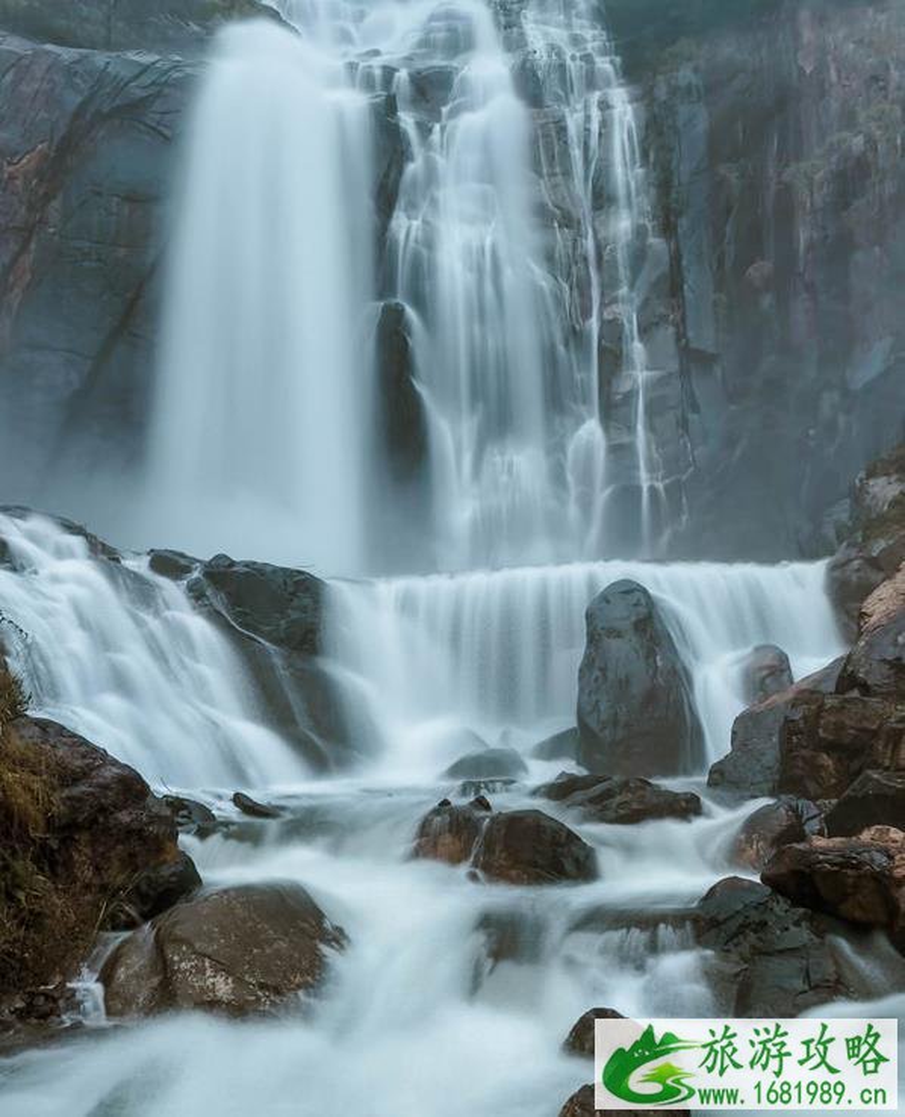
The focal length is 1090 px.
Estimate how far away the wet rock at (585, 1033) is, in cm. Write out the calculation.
Opposite edges: (608, 1008), (572, 1056)
Real size ≈ 33.2 cm
Size in the image = √((608 − 572)² + (1056 − 1008)²) = 60 px
Depth = focal length × real size ÷ size in the image = 1090 × 33.2 ÷ 60 = 603.1 cm
